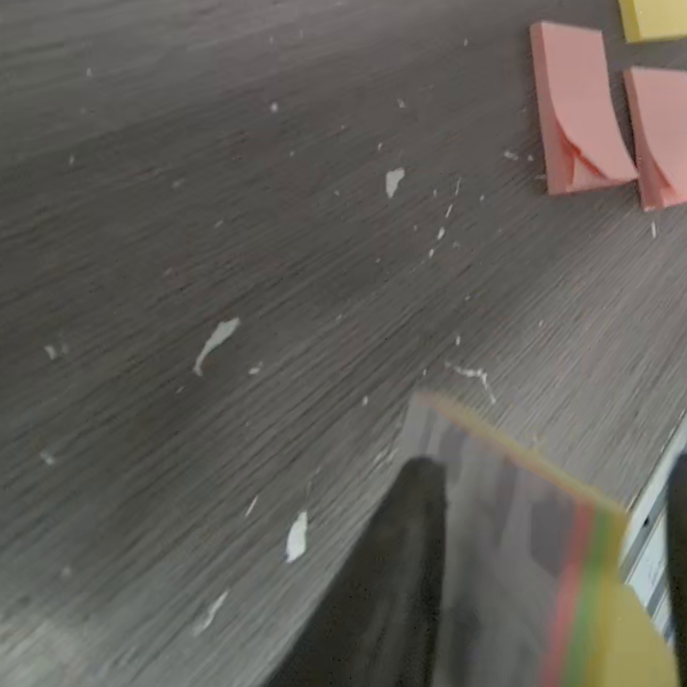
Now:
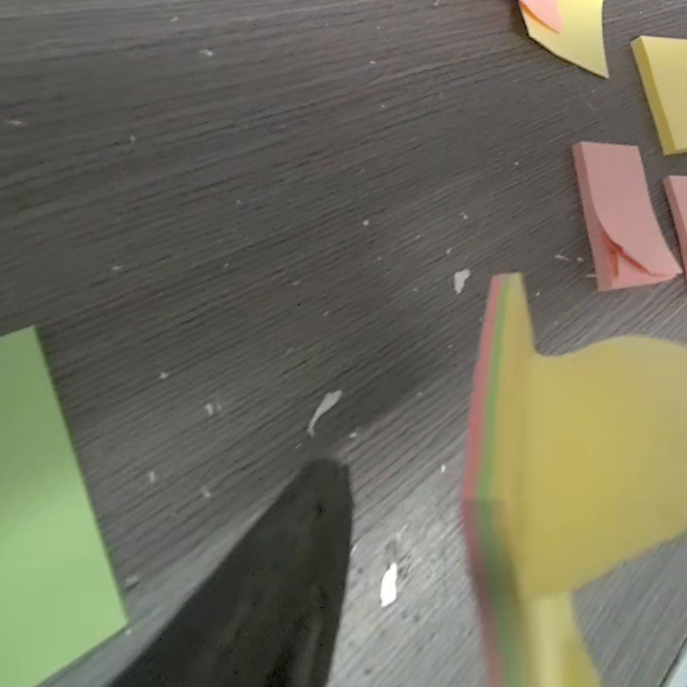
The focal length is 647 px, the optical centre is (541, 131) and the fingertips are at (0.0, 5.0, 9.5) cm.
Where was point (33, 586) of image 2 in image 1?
out of view
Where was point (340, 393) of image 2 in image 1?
[237, 321]
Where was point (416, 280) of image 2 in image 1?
[338, 181]
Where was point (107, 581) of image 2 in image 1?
out of view
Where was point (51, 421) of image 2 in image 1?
out of view
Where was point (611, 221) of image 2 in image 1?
[567, 116]
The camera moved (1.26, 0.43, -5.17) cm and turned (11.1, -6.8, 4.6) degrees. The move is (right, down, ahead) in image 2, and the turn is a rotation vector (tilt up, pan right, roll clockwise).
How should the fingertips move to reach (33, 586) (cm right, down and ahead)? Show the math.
Match in image 1: out of view, so can't triangulate
Depth ~ 15.4 cm
Right of the camera ~ -12.2 cm
Down from the camera ~ 10.2 cm
From the fingertips = (right, down, depth) - fingertips = (-12.2, 10.2, 15.4) - (0.0, 5.0, 9.5) = (-12.2, 5.2, 5.9) cm
Between the fingers? no
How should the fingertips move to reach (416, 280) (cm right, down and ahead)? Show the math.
Match in image 1: (338, 181)
Lens distortion: small, but non-square pixels can throw off triangulation
Depth ~ 26.5 cm
Right of the camera ~ -5.2 cm
Down from the camera ~ 5.7 cm
From the fingertips = (right, down, depth) - fingertips = (-5.2, 5.7, 26.5) - (0.0, 5.0, 9.5) = (-5.2, 0.7, 17.0) cm
Between the fingers? no
